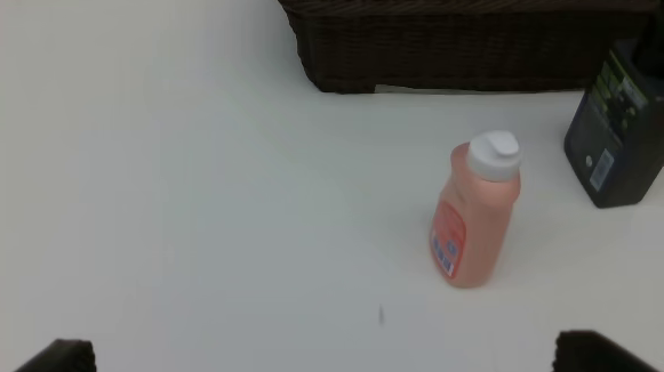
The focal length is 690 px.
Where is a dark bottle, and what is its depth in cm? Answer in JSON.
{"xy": [614, 139], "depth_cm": 45.1}
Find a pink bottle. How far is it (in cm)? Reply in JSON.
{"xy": [479, 195], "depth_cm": 38.0}
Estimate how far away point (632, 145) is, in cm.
43.8
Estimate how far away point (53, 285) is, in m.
0.438
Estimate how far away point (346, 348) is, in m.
0.412
